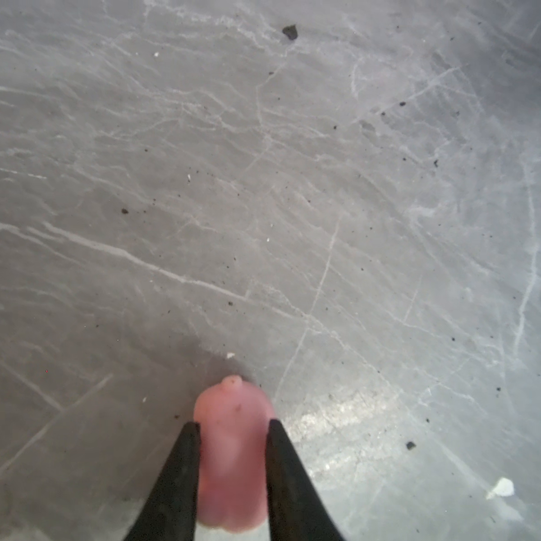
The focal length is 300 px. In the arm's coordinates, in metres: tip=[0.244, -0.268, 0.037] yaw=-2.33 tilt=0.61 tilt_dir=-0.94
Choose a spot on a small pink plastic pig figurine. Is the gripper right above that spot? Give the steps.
Small pink plastic pig figurine: at (233, 449)
Spot straight below the gripper: (228, 434)
Offset right in the image ≈ 0.001 m
Offset up in the image ≈ -0.004 m
Image right, in the arm's axes = (cos(yaw), sin(yaw)) = (cos(-2.33), sin(-2.33)) = (-0.688, -0.725)
Image up, in the arm's axes = (-sin(yaw), cos(yaw)) = (0.725, -0.688)
Move = offset right × image right + offset up × image up = 0.001 × (-0.688, -0.725) + (-0.004) × (0.725, -0.688) = (-0.004, 0.002) m
Target = tip + move = (0.244, -0.268) + (-0.004, 0.002) = (0.240, -0.266) m
Length of the move = √((-0.004)² + 0.002²) = 0.004 m
Lined up (within 0.02 m)? 0.004 < 0.02, so yes
